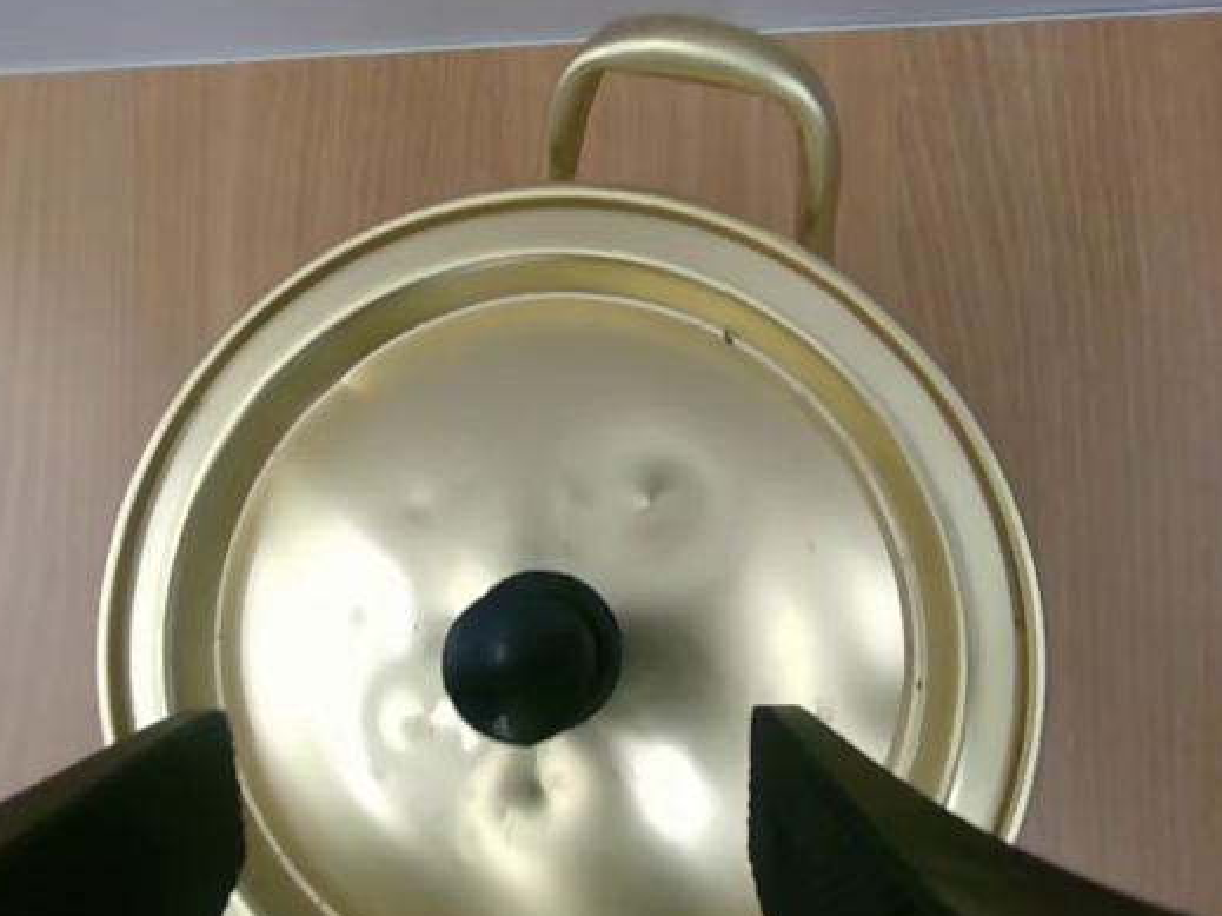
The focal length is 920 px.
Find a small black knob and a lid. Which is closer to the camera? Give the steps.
Small black knob: at (535, 651), depth ≈ 13.8 cm
Lid: at (618, 403), depth ≈ 16.6 cm
Compare the depths: 13.8 < 16.6
Answer: small black knob
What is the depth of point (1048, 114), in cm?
22.2
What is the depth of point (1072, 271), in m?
0.221
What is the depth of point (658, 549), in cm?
16.2
